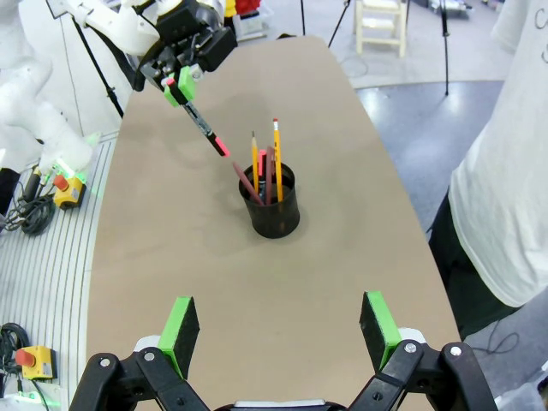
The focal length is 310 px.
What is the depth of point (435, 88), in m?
2.047
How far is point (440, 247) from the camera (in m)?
0.678
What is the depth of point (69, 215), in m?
0.777
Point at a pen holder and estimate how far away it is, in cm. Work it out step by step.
Position in the image: (275, 220)
Opposite edges: (249, 213), (295, 195)
Apparent size = sqrt((295 - 249)^2 + (213 - 195)^2) = 49 px
True size: about 7.5 cm
Distance from the camera = focal length * true size / apparent size = 310 * 7.5 / 49 = 47.4 cm
